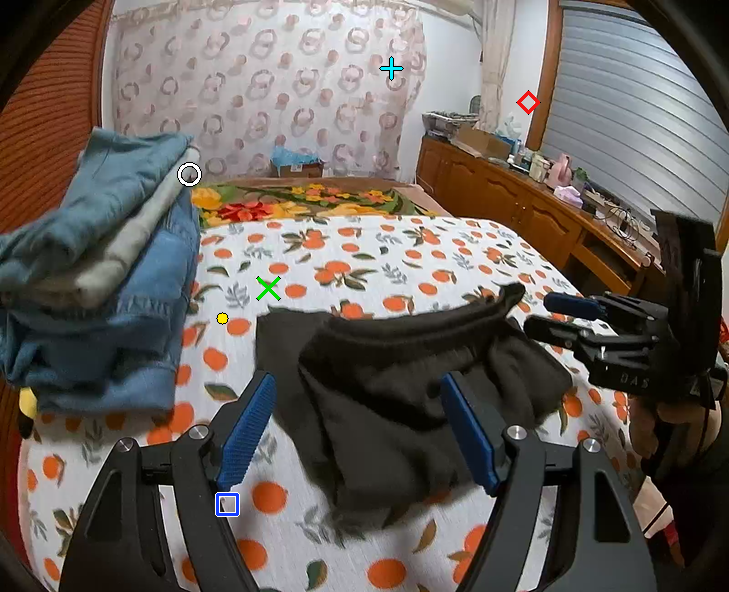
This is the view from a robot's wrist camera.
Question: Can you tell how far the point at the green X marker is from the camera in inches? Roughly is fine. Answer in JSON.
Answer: {"estimate_in": 10}

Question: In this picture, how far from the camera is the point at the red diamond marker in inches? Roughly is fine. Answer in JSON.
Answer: {"estimate_in": 50}

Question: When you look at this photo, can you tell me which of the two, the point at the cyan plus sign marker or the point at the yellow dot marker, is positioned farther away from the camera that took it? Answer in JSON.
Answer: {"estimate": "point at the cyan plus sign marker"}

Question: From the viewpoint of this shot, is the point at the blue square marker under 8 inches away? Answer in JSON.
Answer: {"estimate": true}

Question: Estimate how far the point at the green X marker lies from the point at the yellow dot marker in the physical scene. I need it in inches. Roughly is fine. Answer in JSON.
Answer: {"estimate_in": 2}

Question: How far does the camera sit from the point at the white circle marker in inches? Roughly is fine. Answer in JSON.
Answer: {"estimate_in": 8}

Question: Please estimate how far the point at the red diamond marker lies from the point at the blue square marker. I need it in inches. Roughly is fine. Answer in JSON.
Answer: {"estimate_in": 90}

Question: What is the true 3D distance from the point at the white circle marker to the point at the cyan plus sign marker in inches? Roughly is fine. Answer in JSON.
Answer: {"estimate_in": 80}

